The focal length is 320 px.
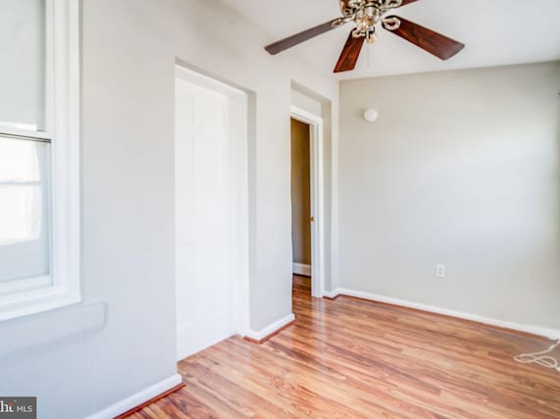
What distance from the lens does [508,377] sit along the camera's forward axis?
203 centimetres

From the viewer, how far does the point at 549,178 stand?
103 inches

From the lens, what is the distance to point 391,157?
3307 mm

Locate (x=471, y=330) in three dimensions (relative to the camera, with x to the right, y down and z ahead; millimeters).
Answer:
(1664, 1054, 2741)

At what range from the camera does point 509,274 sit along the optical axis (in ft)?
9.13

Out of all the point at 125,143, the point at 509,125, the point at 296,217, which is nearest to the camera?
the point at 125,143

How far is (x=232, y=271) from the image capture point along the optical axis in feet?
8.47

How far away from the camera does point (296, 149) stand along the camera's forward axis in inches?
177

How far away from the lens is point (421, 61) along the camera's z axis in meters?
2.81

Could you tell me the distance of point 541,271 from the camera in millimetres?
2659

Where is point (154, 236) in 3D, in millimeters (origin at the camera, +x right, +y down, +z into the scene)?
(-704, 152, 1781)

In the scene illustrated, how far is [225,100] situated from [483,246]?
8.57 ft

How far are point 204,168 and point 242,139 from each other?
1.29 ft

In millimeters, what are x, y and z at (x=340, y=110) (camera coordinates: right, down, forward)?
(688, -1126, 3577)

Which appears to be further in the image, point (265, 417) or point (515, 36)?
point (515, 36)

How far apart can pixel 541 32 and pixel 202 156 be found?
256 centimetres

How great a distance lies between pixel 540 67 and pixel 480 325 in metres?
2.28

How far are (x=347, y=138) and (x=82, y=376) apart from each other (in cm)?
311

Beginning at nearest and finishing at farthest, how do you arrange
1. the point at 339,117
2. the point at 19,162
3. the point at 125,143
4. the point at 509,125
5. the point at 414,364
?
the point at 19,162
the point at 125,143
the point at 414,364
the point at 509,125
the point at 339,117

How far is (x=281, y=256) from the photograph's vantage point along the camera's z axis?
2767 mm

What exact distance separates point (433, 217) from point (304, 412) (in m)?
2.22

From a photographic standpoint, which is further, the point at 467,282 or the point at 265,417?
the point at 467,282

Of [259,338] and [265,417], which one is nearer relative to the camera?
[265,417]
